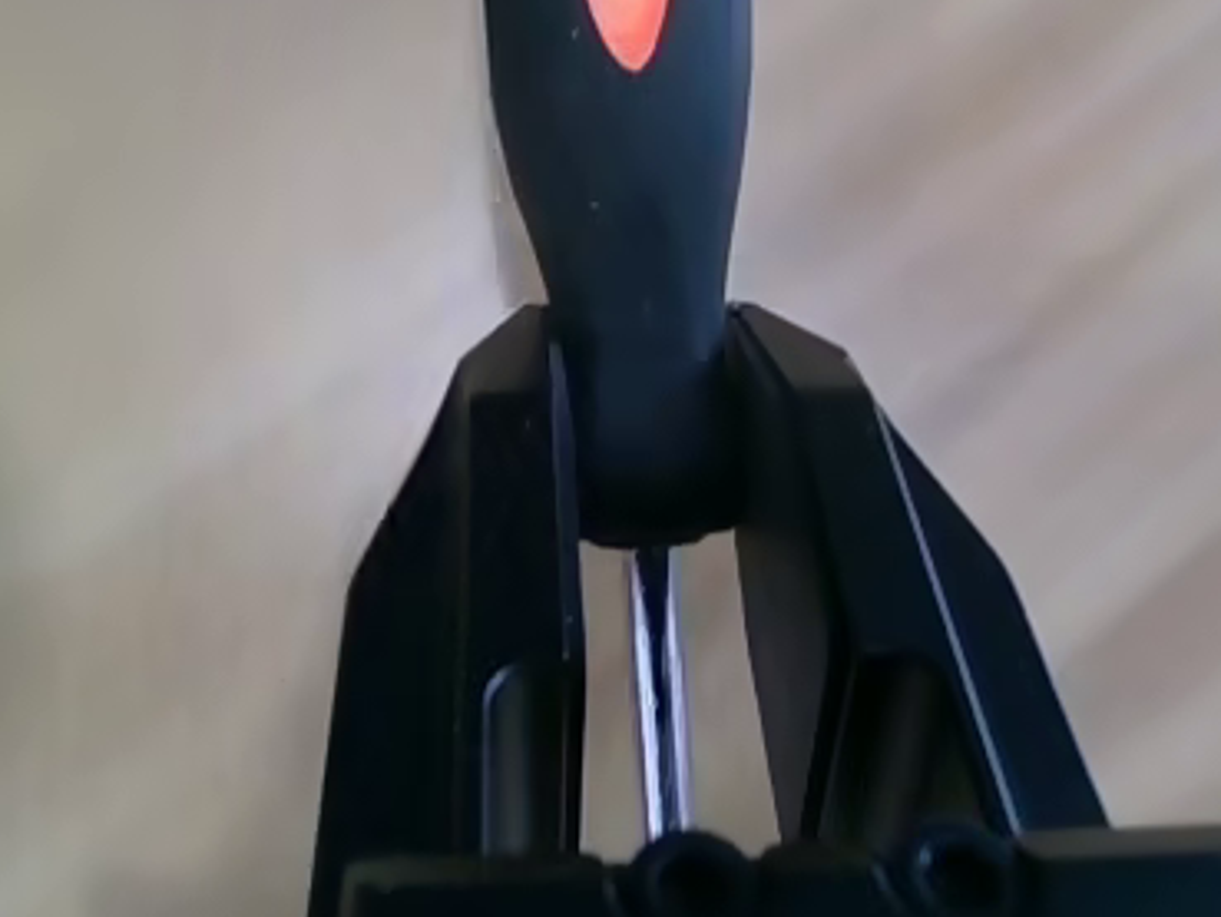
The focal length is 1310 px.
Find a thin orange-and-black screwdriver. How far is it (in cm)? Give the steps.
Position in the image: (610, 14)
Endpoints: (514, 191), (738, 178)
Apparent size = √((738 - 514)² + (191 - 178)²) = 224 px
Physical size ≈ 2.1 cm
Depth = focal length · physical size / apparent size = 1310 · 2.1 / 224 = 12.3 cm
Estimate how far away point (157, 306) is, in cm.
15.9
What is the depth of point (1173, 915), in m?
0.060
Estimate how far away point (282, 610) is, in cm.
15.2
